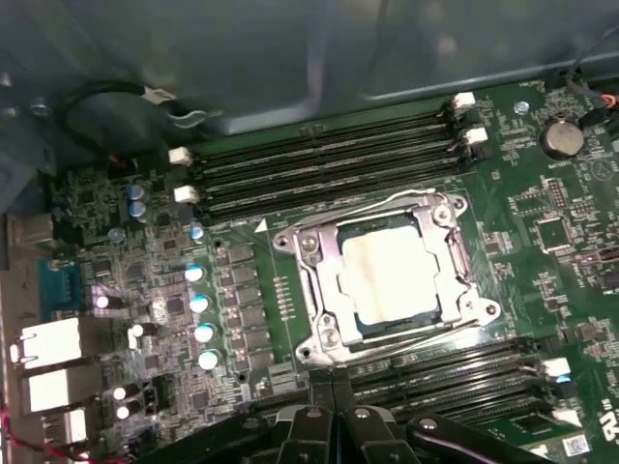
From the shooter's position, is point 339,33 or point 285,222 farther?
point 285,222

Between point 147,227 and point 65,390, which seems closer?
point 65,390

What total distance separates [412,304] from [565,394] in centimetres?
7.4

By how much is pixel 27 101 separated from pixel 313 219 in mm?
129

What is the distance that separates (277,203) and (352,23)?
8.9 centimetres

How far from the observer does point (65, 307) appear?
7.16 inches

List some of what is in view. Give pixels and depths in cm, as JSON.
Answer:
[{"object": "silvery cover", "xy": [311, 291], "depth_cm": 18.8}, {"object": "cpu", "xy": [392, 275], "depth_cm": 18.5}, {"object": "green board", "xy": [542, 243], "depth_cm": 19.8}]

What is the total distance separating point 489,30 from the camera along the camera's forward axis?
170mm

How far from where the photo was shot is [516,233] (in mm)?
199

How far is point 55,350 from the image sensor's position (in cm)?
15.4

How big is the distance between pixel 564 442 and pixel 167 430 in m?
0.170

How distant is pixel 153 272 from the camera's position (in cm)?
19.1

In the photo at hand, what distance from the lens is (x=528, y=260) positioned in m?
0.196

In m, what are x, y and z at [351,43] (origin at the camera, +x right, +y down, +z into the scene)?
(0.018, -0.081, 0.159)

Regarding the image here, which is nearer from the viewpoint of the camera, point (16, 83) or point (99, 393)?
point (16, 83)

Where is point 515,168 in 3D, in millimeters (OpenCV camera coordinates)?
(112, -36, 206)

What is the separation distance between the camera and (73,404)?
0.160 meters

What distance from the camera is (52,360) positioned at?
154mm
